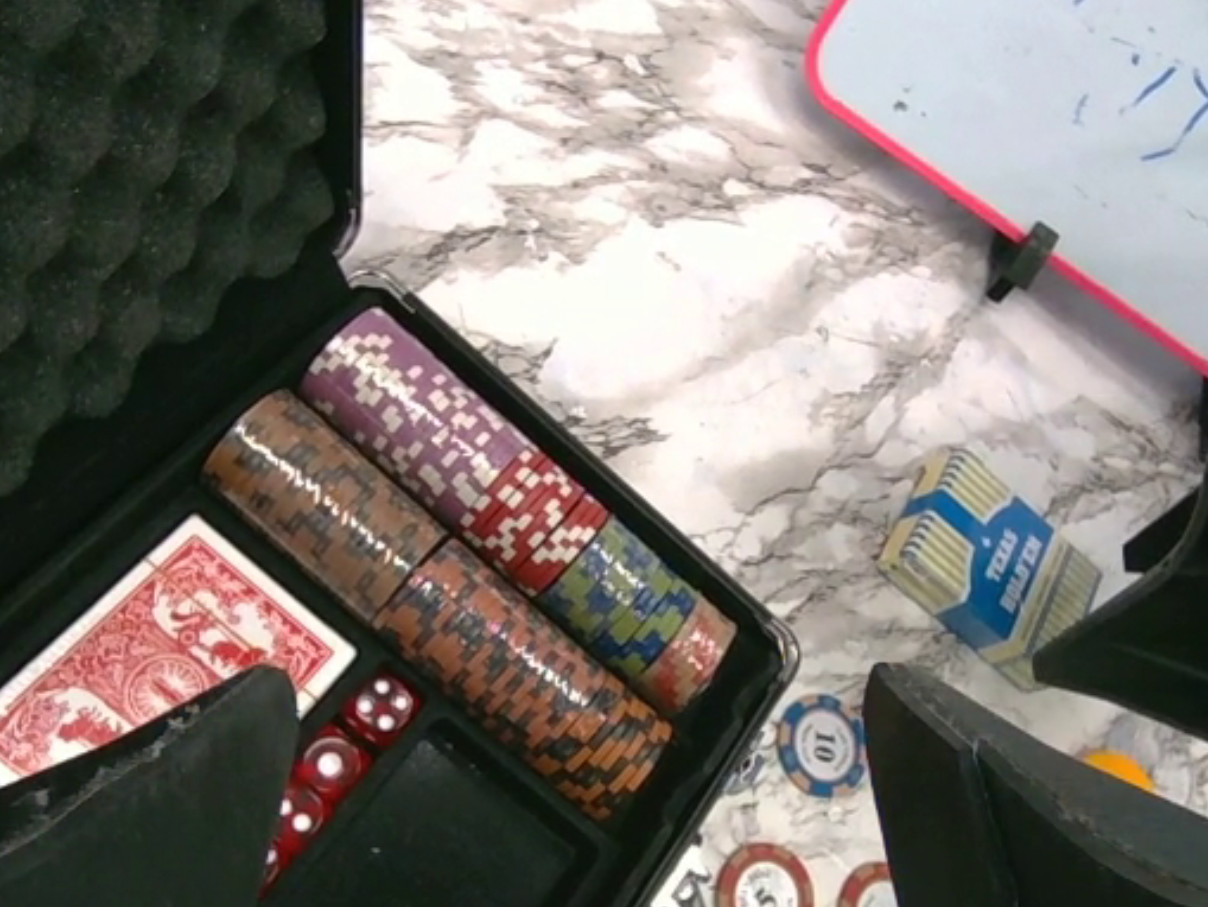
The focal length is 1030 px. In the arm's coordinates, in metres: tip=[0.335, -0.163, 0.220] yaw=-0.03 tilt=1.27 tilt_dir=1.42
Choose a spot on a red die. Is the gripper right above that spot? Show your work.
Red die: pixel (383, 706)
Going straight down, the gripper lands at: (359, 832)
Offset right in the image ~ 0.000 m
Offset up in the image ~ 0.036 m
Image right, in the arm's axes = (cos(yaw), sin(yaw)) = (cos(-0.03), sin(-0.03)) = (1.000, -0.030)
Image up, in the arm's axes = (-sin(yaw), cos(yaw)) = (0.030, 1.000)
Move = offset right * image right + offset up * image up = 0.000 * (1.000, -0.030) + 0.036 * (0.030, 1.000) = (0.001, 0.036) m
Goal = tip + move = (0.335, -0.163) + (0.001, 0.036) = (0.336, -0.127) m
Length of the move = sqrt(0.001**2 + 0.036**2) = 0.036 m
Lined up (within 0.02 m)? 0.036 >= 0.02, so no
